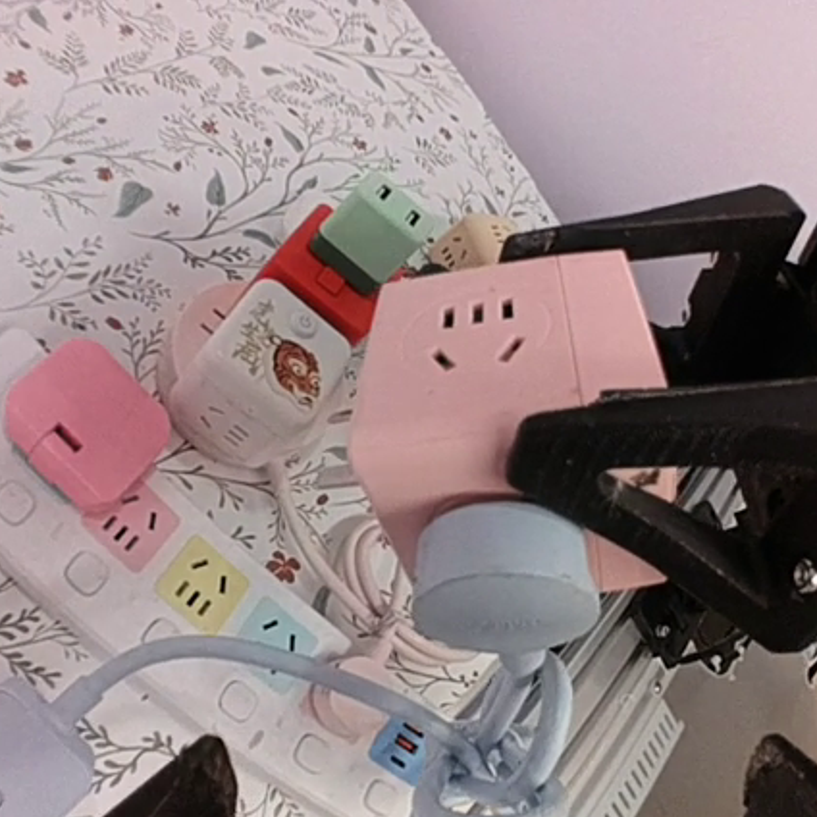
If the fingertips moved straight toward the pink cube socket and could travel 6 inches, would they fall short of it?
Nope.

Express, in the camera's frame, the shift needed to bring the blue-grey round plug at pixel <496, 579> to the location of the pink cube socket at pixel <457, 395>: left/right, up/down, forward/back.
0.3 inches to the left; 1.2 inches up; 0.4 inches forward.

